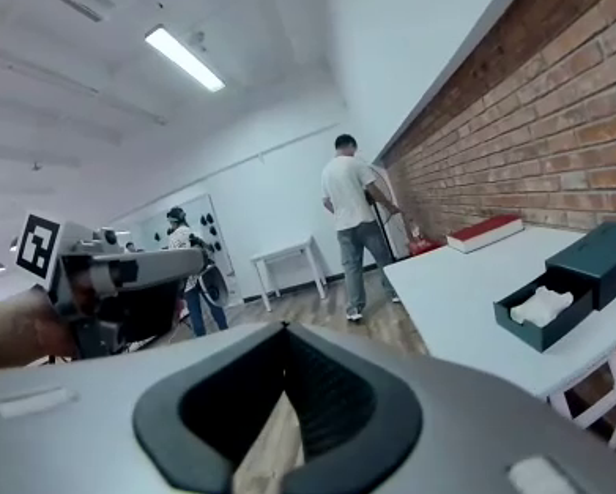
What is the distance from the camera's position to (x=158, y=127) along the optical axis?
10.867 feet

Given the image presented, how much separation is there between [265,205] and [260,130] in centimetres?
112.3

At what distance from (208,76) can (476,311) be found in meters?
2.944

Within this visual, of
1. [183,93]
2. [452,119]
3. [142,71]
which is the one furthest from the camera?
[183,93]

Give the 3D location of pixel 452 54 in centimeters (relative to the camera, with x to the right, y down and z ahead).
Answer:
(51.7, -63.1, 59.4)

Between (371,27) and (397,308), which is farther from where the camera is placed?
(397,308)

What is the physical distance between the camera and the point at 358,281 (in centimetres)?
216.9

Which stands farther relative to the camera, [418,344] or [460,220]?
[418,344]

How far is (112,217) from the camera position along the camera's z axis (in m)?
3.812

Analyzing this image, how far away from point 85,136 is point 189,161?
2.062m

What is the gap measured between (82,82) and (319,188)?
11.142 feet

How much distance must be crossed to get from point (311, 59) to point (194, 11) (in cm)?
175.8

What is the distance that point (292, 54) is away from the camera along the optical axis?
252.1 cm

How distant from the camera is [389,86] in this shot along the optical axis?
49.89 inches

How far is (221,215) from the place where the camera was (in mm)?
3484

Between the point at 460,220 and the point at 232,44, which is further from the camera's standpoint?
the point at 232,44

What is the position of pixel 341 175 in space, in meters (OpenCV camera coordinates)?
(0.291, -0.603, 1.978)

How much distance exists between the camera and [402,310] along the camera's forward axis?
6.737 ft

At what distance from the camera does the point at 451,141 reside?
3.694 feet

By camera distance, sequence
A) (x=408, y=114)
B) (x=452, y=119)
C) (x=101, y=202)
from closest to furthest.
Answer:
(x=452, y=119) < (x=408, y=114) < (x=101, y=202)

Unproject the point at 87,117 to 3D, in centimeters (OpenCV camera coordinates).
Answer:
(-337.6, -186.4, 243.1)

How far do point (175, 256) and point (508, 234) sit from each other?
3.384ft

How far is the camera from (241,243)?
11.554ft
